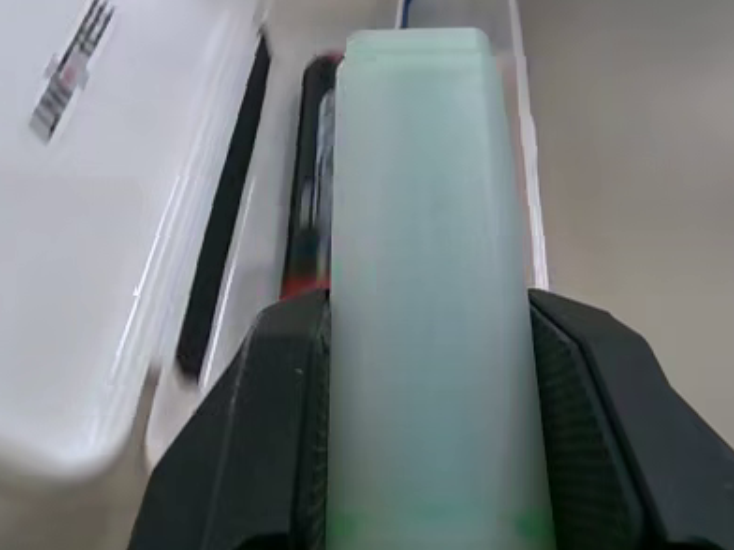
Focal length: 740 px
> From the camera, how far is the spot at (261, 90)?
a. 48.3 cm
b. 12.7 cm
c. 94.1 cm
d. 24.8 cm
d.
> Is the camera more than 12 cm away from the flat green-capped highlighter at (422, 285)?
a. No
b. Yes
a.
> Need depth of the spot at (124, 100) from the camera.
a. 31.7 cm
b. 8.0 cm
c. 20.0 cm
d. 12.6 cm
c.
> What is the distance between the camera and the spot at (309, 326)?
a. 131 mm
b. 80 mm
b.
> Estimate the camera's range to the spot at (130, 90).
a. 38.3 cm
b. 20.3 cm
b.
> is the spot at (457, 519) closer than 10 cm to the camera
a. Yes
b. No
a.
